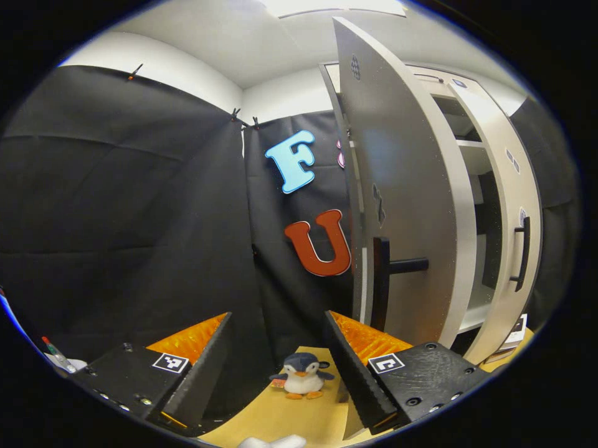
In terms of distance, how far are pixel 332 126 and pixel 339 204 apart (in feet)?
1.637

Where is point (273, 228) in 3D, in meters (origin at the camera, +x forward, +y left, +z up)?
(1.007, 0.128, -0.027)

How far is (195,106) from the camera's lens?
664mm

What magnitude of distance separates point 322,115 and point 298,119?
14.3 cm

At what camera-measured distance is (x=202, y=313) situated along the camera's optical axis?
0.657 m

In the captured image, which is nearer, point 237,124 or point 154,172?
point 154,172

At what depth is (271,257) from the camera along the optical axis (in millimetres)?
1003

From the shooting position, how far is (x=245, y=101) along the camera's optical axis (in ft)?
5.166

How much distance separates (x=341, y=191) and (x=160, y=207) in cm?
77.8

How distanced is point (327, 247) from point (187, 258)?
62.1 cm

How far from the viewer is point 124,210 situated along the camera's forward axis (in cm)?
43.5

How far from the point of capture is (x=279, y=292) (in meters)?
1.013

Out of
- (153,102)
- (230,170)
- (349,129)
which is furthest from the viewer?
(230,170)

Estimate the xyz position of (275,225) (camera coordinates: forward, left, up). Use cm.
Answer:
(100.8, 12.2, -0.9)

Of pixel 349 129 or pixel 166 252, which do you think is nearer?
pixel 349 129

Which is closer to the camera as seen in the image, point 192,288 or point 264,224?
point 192,288

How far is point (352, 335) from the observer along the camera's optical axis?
0.342 feet

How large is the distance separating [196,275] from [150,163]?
19.99 inches

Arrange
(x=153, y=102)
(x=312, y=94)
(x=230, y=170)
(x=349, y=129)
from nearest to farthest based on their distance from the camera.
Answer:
(x=349, y=129)
(x=153, y=102)
(x=230, y=170)
(x=312, y=94)

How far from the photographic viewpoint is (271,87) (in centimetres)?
150.9

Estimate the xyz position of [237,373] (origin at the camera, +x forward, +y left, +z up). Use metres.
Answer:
(0.698, 0.290, -0.867)

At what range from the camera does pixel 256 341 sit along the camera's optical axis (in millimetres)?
890

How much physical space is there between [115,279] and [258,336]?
0.819 m
